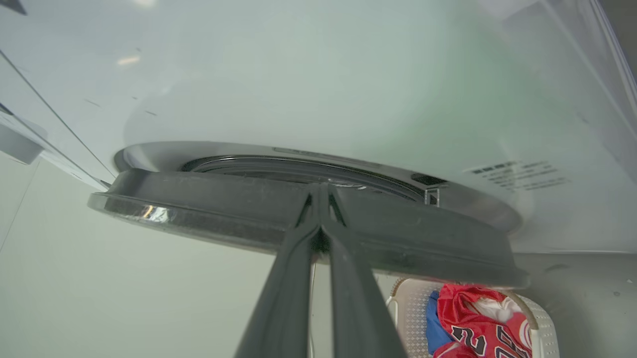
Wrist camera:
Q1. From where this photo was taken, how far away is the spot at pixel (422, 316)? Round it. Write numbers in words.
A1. sixty-one centimetres

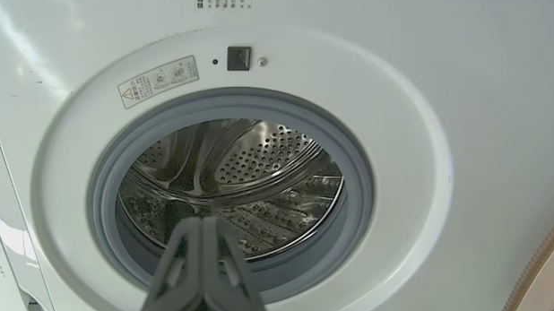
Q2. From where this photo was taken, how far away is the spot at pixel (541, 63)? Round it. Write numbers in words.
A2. forty-six centimetres

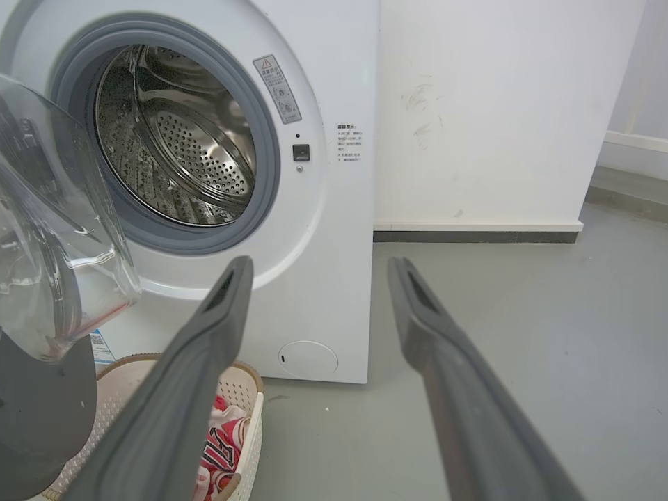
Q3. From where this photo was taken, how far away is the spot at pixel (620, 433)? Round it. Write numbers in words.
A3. sixty-one centimetres

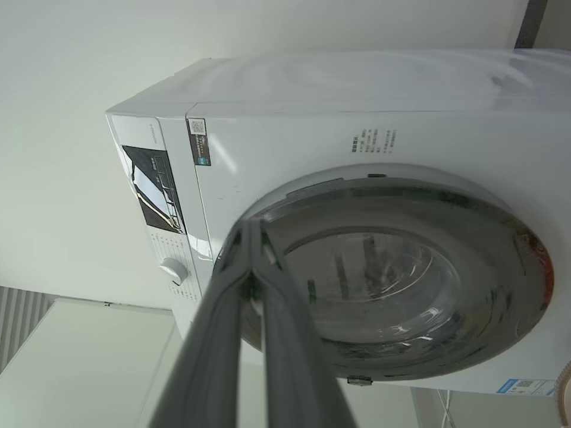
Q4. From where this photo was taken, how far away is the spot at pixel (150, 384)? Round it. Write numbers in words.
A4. one hundred thirty-four centimetres

